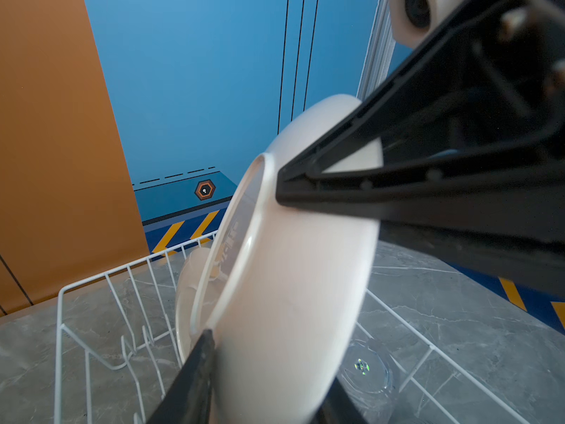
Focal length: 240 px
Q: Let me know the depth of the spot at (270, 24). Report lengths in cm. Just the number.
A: 42.7
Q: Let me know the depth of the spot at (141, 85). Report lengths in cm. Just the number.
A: 34.2
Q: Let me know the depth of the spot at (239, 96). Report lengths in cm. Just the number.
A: 45.1
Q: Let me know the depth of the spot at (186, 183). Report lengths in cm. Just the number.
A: 46.2
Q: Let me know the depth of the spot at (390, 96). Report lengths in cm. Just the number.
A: 7.4
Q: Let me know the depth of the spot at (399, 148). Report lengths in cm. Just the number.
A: 9.1
